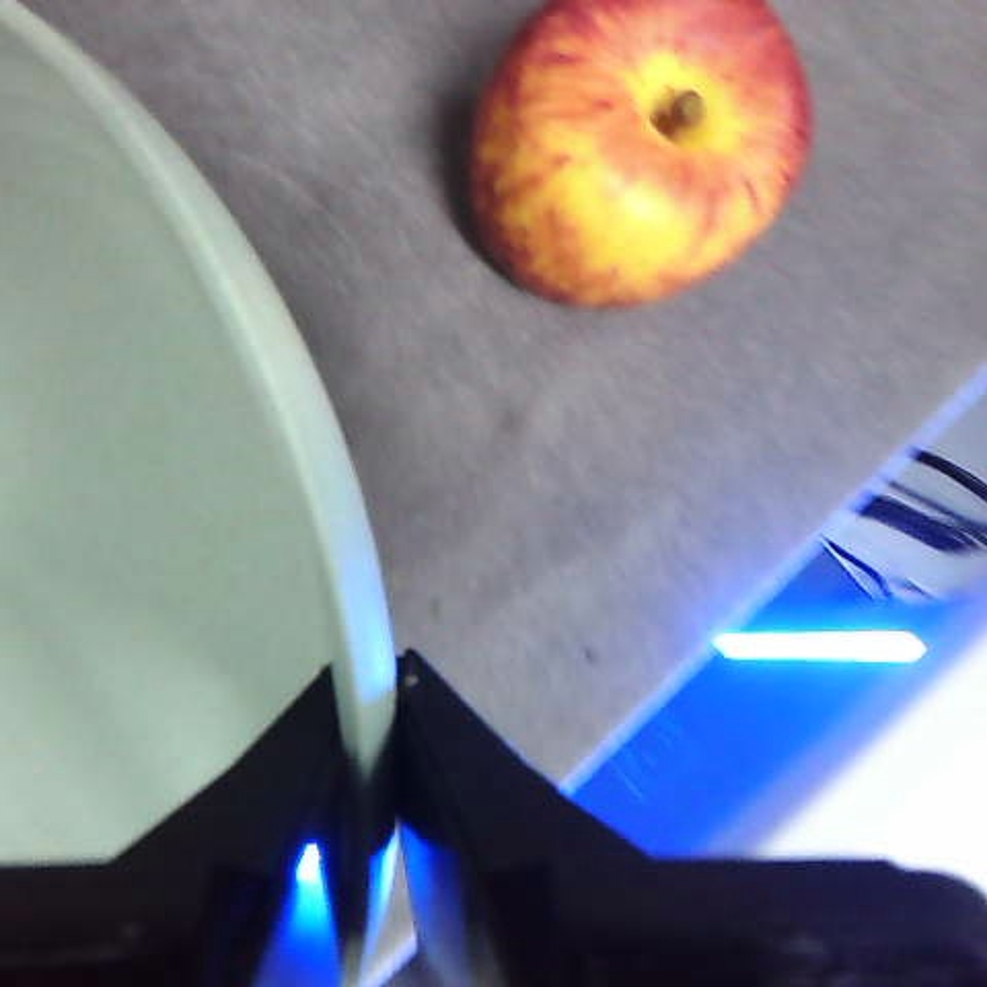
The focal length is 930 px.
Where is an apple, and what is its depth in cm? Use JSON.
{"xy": [642, 138], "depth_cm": 20.2}
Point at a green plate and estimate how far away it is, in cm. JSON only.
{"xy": [58, 545], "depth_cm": 17.7}
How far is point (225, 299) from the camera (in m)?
0.094
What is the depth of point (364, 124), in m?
0.257
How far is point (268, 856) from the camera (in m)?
0.079
